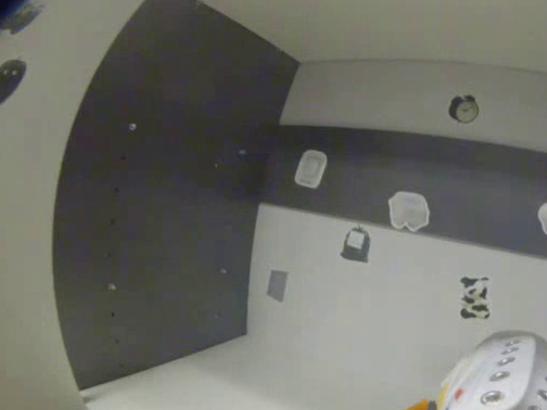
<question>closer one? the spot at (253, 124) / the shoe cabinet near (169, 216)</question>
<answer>shoe cabinet near (169, 216)</answer>
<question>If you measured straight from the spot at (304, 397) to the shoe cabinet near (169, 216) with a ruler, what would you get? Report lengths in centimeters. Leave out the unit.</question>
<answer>25.8</answer>
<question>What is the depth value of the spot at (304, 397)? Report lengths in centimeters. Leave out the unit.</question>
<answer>32.8</answer>
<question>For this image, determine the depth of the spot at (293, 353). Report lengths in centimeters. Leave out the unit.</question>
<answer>42.7</answer>
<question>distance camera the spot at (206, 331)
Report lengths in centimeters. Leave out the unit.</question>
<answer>42.3</answer>
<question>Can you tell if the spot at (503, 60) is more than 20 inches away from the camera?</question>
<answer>no</answer>
